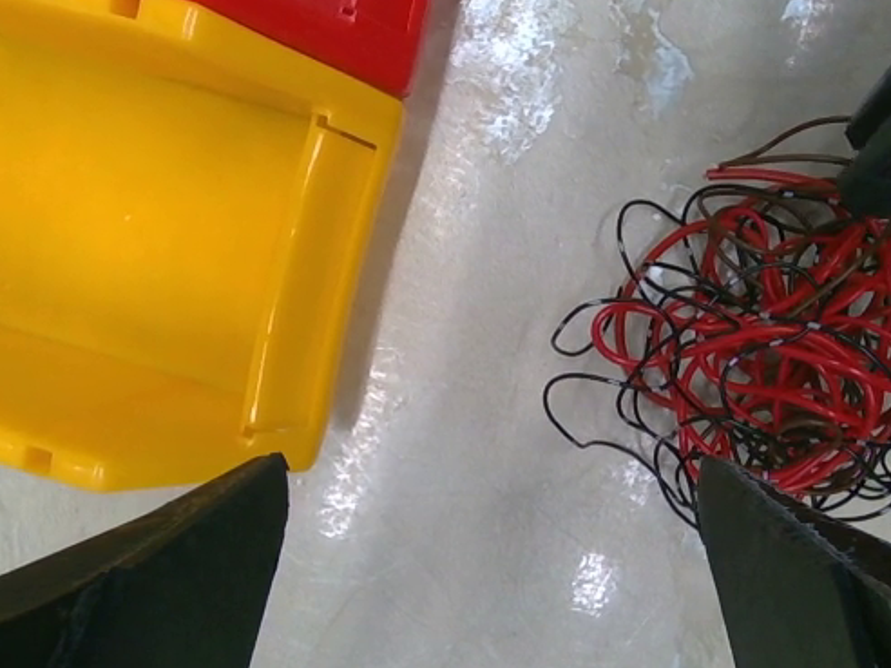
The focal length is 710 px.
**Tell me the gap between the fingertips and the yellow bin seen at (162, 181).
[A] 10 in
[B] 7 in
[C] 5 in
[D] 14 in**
B

